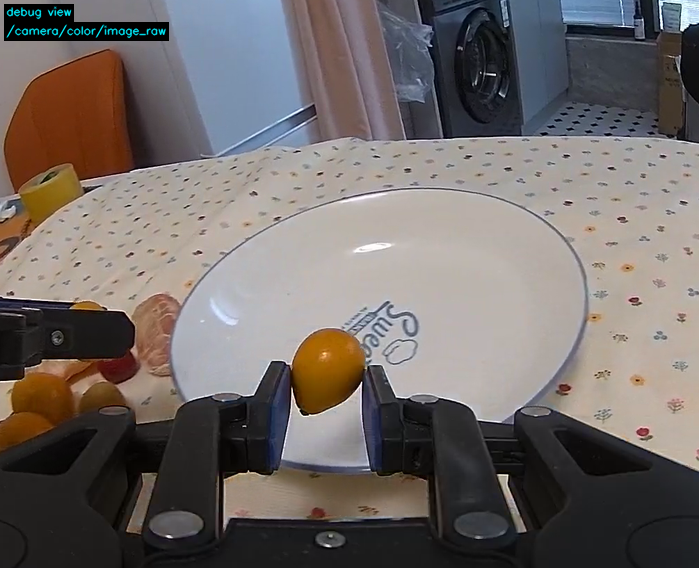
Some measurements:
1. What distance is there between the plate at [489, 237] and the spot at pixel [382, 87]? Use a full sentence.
Measured point to point, the plate at [489, 237] and the spot at pixel [382, 87] are 44.1 inches apart.
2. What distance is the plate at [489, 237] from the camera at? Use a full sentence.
The z-distance from the camera to the plate at [489, 237] is 11.5 inches.
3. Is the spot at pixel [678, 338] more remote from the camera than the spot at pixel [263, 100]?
no
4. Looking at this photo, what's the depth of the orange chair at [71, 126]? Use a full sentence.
The orange chair at [71, 126] sits 43.8 inches from the camera.
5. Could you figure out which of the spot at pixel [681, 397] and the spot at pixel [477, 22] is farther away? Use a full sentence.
Out of the spot at pixel [681, 397] and the spot at pixel [477, 22], the one further from the camera is the spot at pixel [477, 22].
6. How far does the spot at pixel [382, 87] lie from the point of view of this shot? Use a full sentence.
The camera sees the spot at pixel [382, 87] at a depth of 51.1 inches.
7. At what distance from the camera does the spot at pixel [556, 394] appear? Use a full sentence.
From the lens, the spot at pixel [556, 394] is about 8.8 inches away.
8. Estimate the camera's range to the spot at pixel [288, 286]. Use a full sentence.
The camera depth at the spot at pixel [288, 286] is 12.4 inches.
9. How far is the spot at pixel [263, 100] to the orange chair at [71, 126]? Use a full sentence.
The distance from the spot at pixel [263, 100] to the orange chair at [71, 126] is 19.4 inches.
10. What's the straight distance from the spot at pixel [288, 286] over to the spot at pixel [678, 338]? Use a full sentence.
The direct distance between the spot at pixel [288, 286] and the spot at pixel [678, 338] works out to 8.9 inches.
